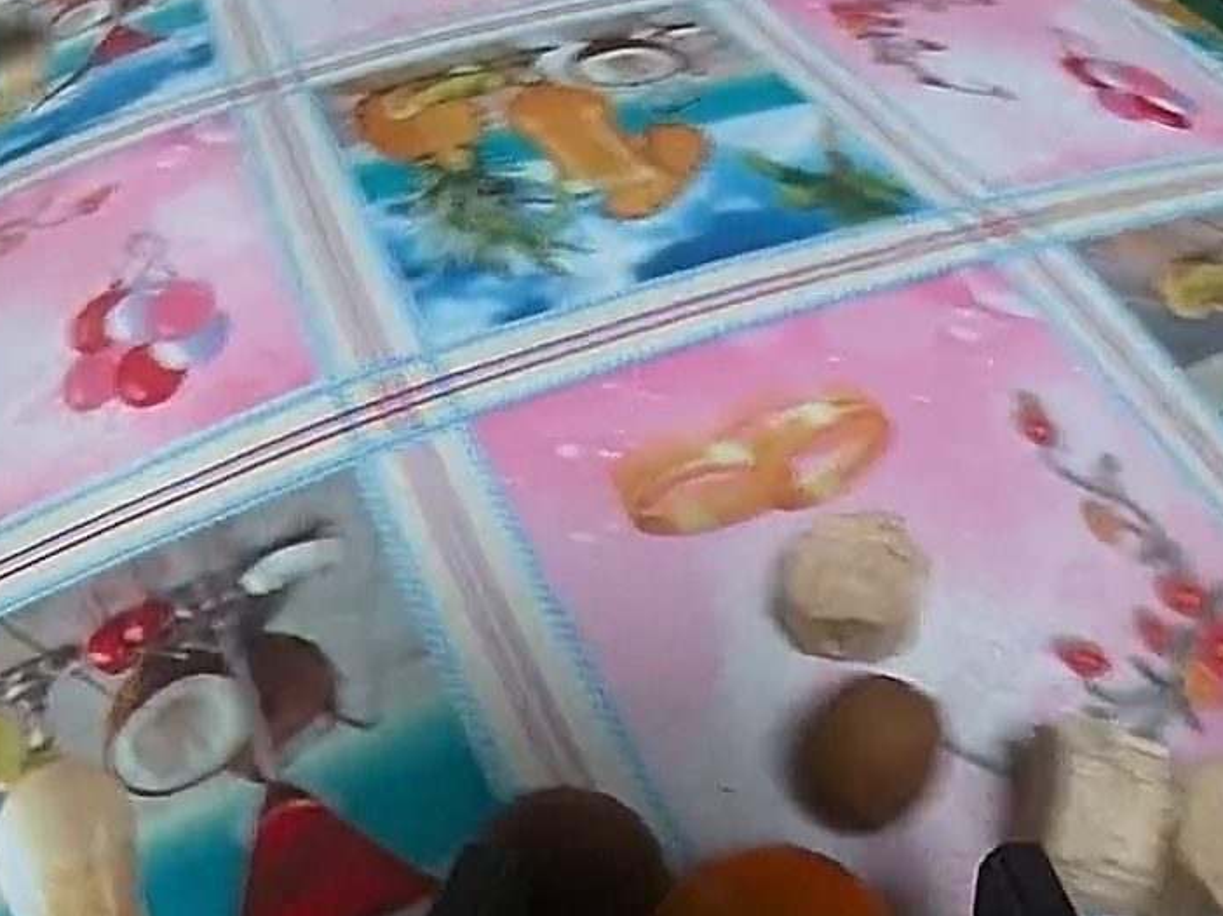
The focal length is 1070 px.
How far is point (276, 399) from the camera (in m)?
0.19
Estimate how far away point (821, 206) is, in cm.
23.2
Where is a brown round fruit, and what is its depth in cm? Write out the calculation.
Position in the image: (866, 747)
Edge pixels: (805, 723), (928, 784)
Size in the image = √((928 − 805)² + (784 − 723)²) = 137 px
Actual size ≈ 1.9 cm
Distance from the camera = focal length × actual size / size in the image = 1070 × 1.9 / 137 = 14.8 cm
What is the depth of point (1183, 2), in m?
0.34
